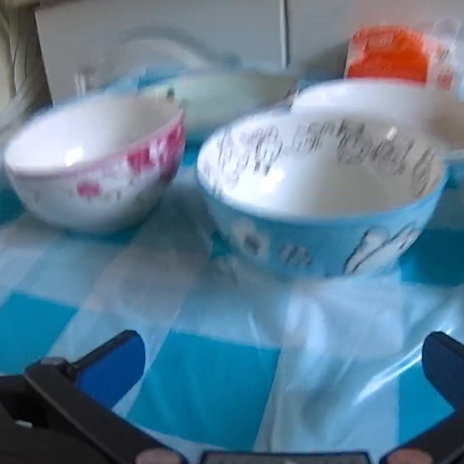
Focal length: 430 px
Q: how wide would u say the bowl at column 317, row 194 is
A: 9.6 centimeters.
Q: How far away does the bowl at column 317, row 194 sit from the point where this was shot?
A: 24.8 centimeters.
